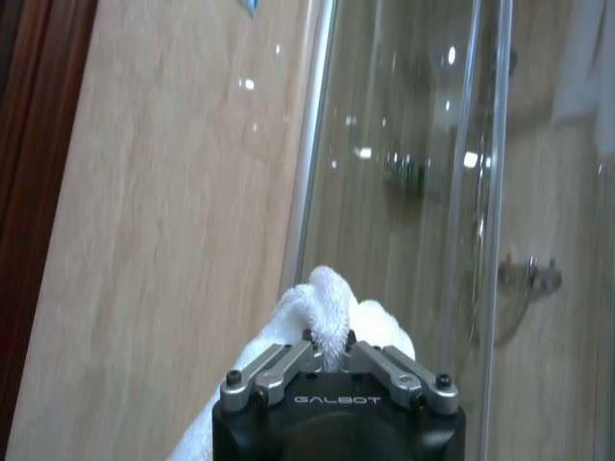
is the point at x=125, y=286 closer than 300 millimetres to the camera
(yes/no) No
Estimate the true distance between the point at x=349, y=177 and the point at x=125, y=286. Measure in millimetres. ~525 millimetres
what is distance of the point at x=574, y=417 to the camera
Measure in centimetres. I'd say 109.5 centimetres.
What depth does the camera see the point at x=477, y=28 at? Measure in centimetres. The camera is 67.3 centimetres from the point at x=477, y=28.
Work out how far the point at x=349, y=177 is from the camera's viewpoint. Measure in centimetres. Roughly 79.4 centimetres.
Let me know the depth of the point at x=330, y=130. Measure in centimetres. Approximately 84.5 centimetres.
